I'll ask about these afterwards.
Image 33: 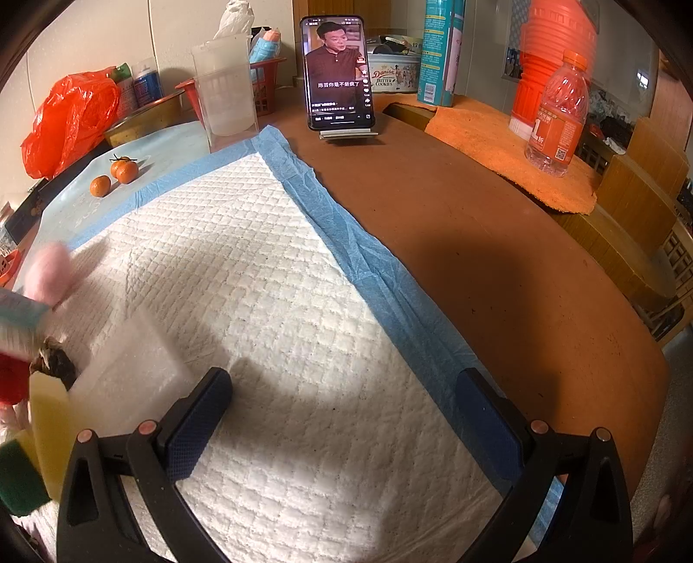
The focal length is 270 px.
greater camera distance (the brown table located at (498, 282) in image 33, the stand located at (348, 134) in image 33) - The stand
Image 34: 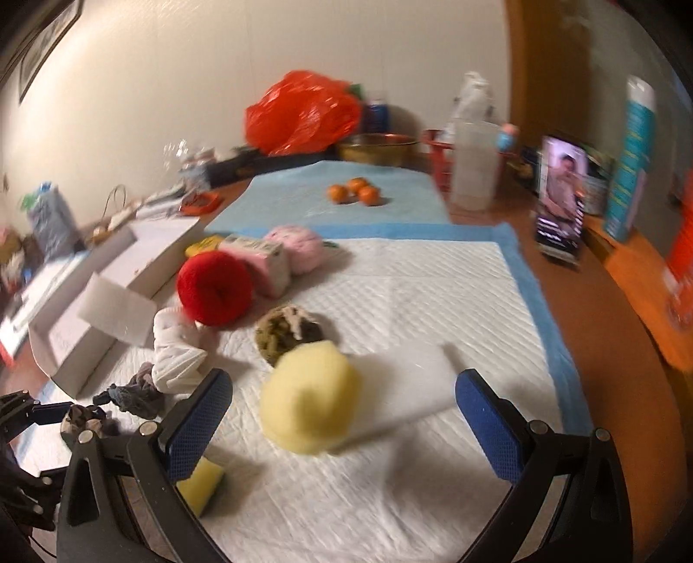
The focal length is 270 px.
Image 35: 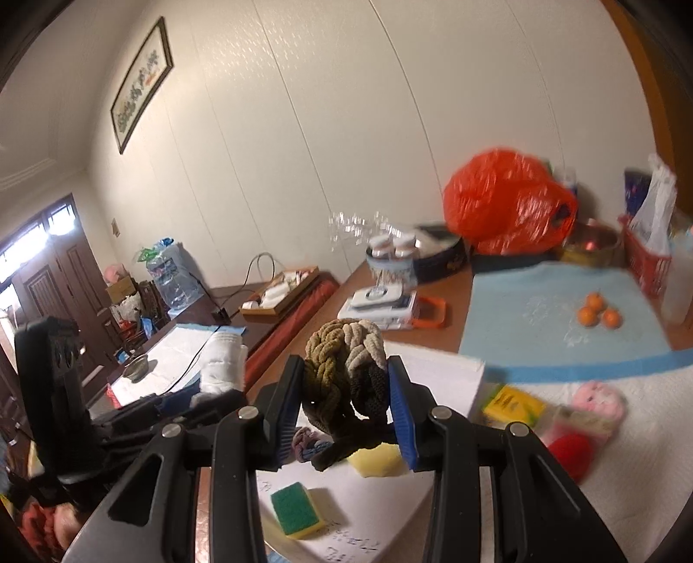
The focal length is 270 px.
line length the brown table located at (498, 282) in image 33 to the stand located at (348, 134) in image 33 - 21 cm
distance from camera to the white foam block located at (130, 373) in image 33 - 11 cm
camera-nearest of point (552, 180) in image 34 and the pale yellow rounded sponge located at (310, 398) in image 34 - The pale yellow rounded sponge located at (310, 398) in image 34
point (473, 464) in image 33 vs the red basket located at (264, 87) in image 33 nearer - Point (473, 464) in image 33
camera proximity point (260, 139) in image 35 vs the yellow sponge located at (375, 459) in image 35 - The yellow sponge located at (375, 459) in image 35
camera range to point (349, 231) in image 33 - 16 cm
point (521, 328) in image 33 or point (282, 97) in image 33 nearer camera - Point (521, 328) in image 33
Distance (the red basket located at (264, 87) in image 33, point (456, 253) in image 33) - 37 cm
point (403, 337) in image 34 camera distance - 21 cm
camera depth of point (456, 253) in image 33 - 16 cm
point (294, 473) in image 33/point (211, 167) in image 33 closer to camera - Point (294, 473) in image 33
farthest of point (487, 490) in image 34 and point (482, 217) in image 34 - Point (482, 217) in image 34
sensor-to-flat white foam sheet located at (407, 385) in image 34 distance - 15 cm
